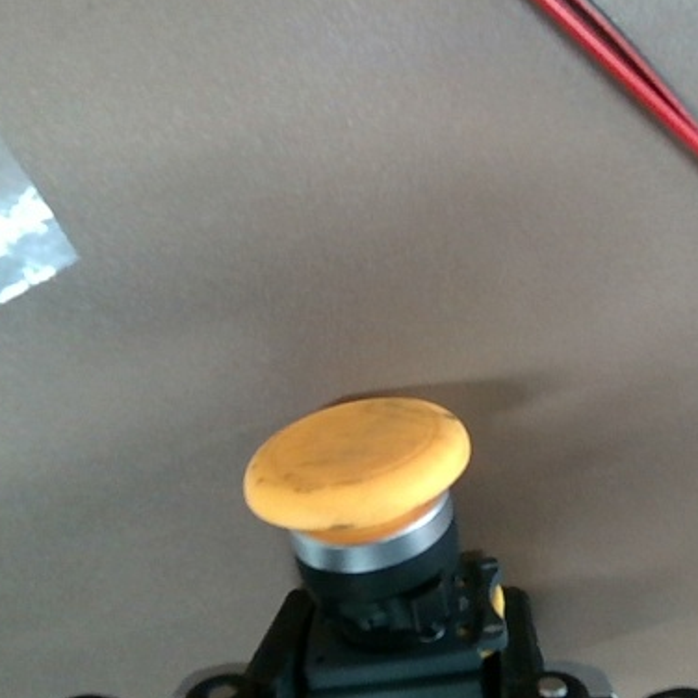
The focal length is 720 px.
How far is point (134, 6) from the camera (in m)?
0.119
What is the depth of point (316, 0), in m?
0.119
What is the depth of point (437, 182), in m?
0.128
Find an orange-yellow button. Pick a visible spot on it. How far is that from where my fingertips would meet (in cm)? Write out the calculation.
Where the fingertips would meet: at (408, 630), depth ≈ 16.4 cm
Orange-yellow button: at (359, 466), depth ≈ 11.4 cm
Forward = object depth − fingertip depth = 11.4 − 16.4 = -5.0 cm
Right of the fingertips ≈ -0.5 cm
Down from the fingertips ≈ -4.5 cm
Total distance = √(forward² + right² + down²) = √((-5.0)² + (-0.5)² + (-4.5)²) = 6.7 cm
